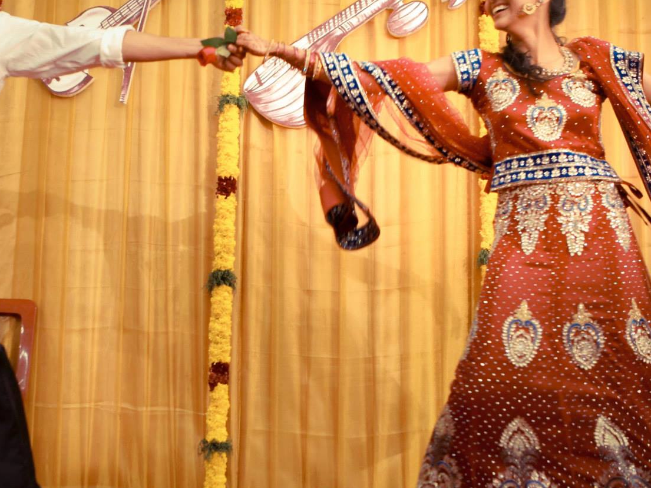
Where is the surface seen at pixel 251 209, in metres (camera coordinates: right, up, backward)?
(-0.30, 0.14, -3.65)

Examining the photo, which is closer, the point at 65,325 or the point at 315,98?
the point at 315,98

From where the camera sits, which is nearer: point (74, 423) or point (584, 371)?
point (584, 371)

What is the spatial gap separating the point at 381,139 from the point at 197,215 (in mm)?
844

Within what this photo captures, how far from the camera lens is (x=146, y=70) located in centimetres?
374

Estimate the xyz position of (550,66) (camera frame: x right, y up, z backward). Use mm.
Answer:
(654, 519, -2706)

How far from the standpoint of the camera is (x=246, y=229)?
3.64 meters

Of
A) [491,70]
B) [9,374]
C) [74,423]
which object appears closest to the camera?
[9,374]

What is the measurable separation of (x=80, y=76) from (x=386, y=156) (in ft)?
4.30

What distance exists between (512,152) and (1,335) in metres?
2.14

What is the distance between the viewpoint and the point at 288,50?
2.57 metres

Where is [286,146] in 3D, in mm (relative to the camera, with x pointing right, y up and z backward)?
(-164, 402, -3710)

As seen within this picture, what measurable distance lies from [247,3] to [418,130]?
4.44 feet

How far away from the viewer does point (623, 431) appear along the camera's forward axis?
92.3 inches

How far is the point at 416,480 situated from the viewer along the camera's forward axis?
354 cm

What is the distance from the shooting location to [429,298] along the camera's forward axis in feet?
12.0

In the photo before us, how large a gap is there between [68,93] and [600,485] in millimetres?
2546

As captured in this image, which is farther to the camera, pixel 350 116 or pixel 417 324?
pixel 417 324

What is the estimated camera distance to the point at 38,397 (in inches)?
139

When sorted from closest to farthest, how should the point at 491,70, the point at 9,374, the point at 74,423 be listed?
the point at 9,374 < the point at 491,70 < the point at 74,423

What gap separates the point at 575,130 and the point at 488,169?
0.30 meters

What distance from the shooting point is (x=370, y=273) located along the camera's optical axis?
3.66 meters

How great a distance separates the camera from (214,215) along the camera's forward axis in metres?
3.63
